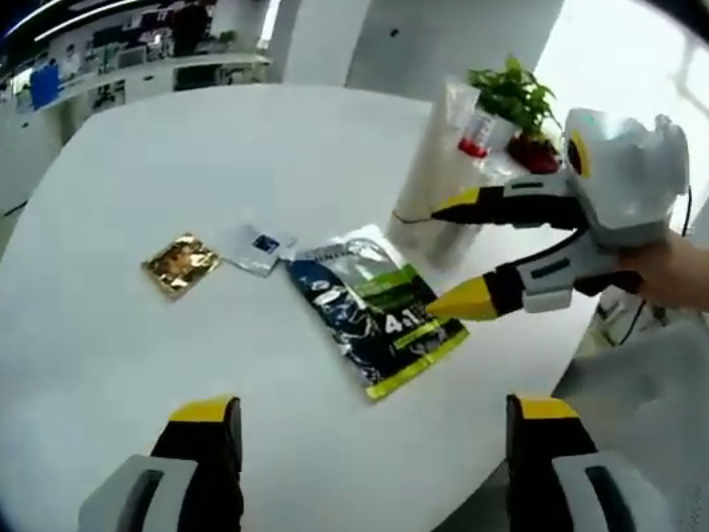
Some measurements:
Operator: Need depth of the point at x=556, y=151 from the camera. [mm] Just the number.
Robot: 819
Operator: Under 230 millimeters from the camera, the point at x=372, y=523? Answer yes or no.
Robot: yes
Operator: How far apart are the point at x=372, y=523 and the point at x=555, y=178 in real space, point to point? [mm] Just the number.
Robot: 276
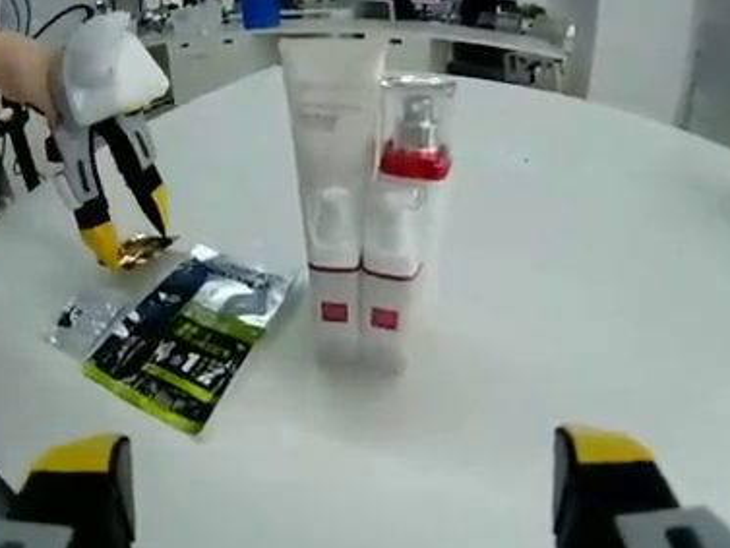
Operator: Need depth of the point at x=55, y=248 from the camera. [mm] Just the number.
Robot: 353
Operator: Under 78 millimeters from the camera, the point at x=171, y=527? Answer yes or no.
Robot: no
Operator: How far apart are the point at x=504, y=225 and the point at x=413, y=55 in real space, point to point? [mm] Just the number.
Robot: 2089
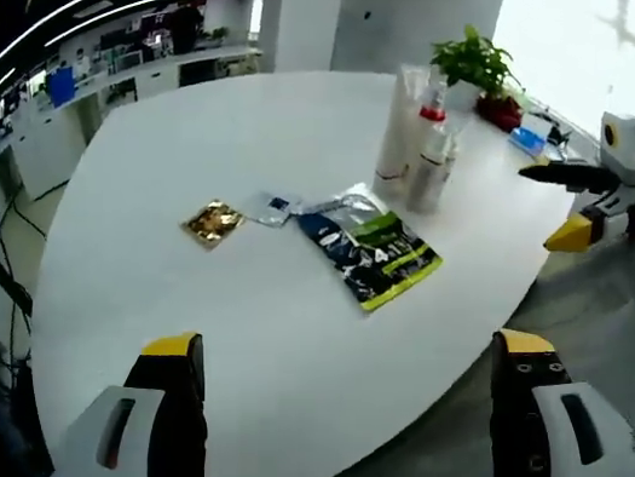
Operator: Need depth of the point at x=438, y=170 from the camera. [mm] Just the number.
Robot: 280
Operator: Under 200 millimeters from the camera, the point at x=541, y=187? Answer yes or no.
Robot: no
Operator: How far apart are the point at x=438, y=170 and the point at x=541, y=187 in real space, point to point? [mm] Just the number.
Robot: 447
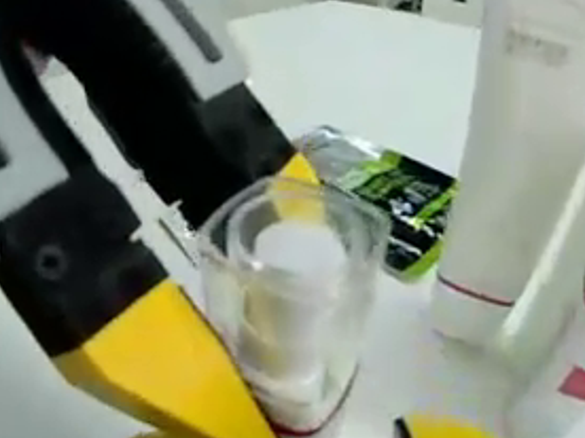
Operator: Need depth of the point at x=30, y=392 from the camera. [mm] Just the number.
Robot: 165
Operator: Under 600 millimeters from the camera, the point at x=418, y=238? Answer yes or no.
Robot: yes
Operator: How far apart are the point at x=208, y=390 and the point at x=145, y=41 in real space, point to point? [mm] Just the number.
Robot: 73
